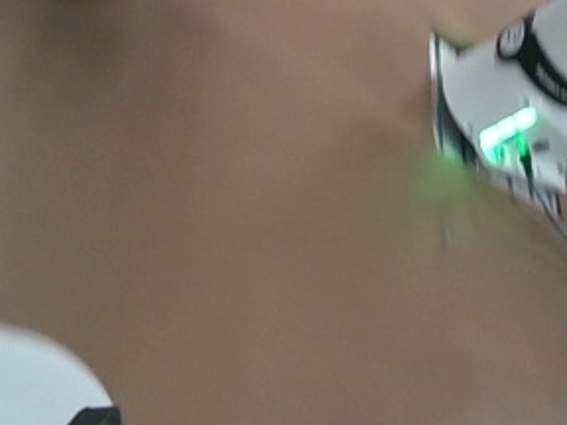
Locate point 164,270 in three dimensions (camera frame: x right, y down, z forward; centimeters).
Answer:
(-8.7, 4.2, 60.5)

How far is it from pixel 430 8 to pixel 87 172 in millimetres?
595

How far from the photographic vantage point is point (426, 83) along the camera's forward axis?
928 millimetres

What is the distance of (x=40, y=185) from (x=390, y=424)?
345 millimetres

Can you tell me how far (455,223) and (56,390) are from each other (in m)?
0.56

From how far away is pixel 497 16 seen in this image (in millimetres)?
1128

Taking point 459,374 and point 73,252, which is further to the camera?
point 459,374

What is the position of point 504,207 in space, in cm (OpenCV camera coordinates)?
(27.0, -0.5, 91.0)

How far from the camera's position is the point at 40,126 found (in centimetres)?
59.9

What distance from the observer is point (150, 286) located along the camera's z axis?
23.34 inches

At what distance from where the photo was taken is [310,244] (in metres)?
0.70

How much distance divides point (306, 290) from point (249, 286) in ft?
0.19

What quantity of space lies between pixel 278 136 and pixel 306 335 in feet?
0.64

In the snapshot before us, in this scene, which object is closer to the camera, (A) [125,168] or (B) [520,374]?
(A) [125,168]

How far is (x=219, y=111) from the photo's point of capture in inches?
27.93

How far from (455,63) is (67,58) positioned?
0.52 meters

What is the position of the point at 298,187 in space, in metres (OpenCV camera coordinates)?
(0.016, -0.024, 0.725)

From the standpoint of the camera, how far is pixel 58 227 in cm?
57.2

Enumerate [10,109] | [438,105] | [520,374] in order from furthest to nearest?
[438,105] → [520,374] → [10,109]

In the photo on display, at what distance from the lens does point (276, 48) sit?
79.4 centimetres

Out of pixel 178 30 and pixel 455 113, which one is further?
pixel 455 113

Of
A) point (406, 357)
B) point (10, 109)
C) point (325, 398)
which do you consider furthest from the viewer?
point (406, 357)

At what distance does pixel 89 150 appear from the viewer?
0.61m
